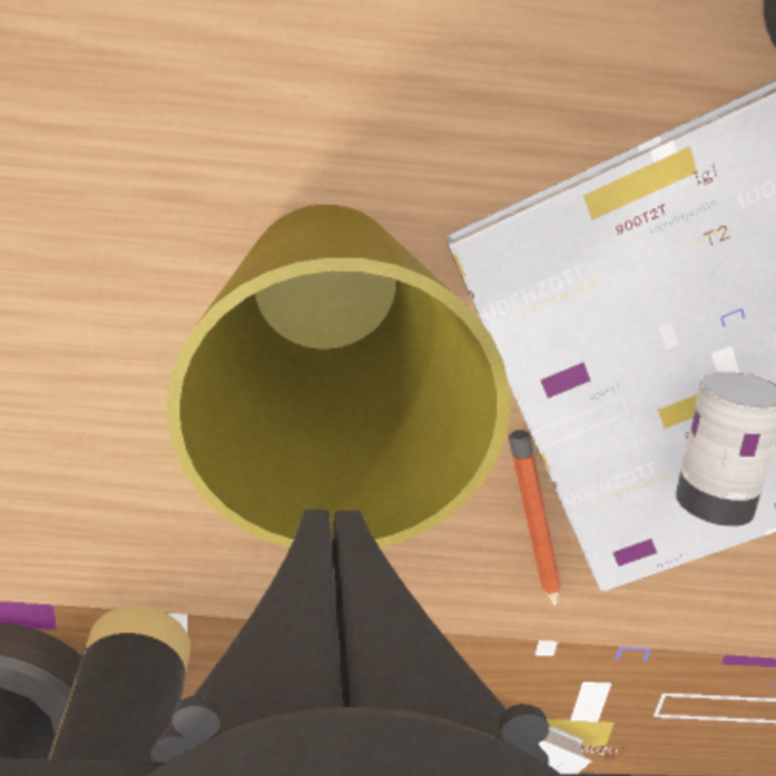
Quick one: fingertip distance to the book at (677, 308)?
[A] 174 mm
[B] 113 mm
A
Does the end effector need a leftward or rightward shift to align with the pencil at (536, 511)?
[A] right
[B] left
A
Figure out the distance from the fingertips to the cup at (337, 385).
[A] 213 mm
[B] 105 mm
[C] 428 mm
B
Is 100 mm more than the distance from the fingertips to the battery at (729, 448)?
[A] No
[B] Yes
A
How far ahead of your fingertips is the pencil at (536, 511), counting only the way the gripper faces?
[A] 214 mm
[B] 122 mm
B
